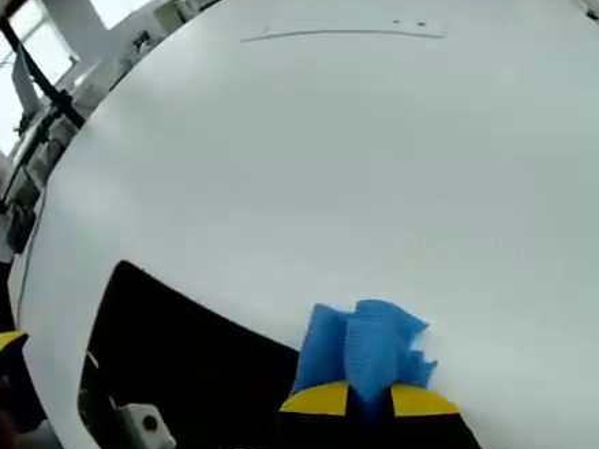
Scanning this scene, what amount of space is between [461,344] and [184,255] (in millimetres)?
186

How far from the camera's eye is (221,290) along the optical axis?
173 millimetres

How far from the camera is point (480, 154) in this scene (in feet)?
0.532

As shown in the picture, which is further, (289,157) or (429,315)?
(289,157)

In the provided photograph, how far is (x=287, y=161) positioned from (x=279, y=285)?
0.304 ft

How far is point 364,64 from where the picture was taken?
249 millimetres

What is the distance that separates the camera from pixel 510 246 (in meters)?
0.128

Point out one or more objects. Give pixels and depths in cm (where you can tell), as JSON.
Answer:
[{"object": "cloth", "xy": [366, 344], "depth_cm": 10.0}, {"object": "mirror", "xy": [195, 365]}, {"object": "table", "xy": [448, 153], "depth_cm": 17.0}]

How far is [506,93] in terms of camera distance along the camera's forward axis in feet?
0.603

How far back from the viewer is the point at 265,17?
0.433m

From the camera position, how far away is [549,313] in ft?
0.339

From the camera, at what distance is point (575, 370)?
0.269ft

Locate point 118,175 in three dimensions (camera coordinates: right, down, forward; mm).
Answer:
(-226, -65, 301)

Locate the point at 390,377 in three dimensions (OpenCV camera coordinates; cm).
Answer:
(3.3, 5.7, 9.3)

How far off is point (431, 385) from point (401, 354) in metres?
0.035

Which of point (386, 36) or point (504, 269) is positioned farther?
point (386, 36)

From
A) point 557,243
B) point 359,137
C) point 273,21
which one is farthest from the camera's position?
point 273,21

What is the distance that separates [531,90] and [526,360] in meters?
0.234
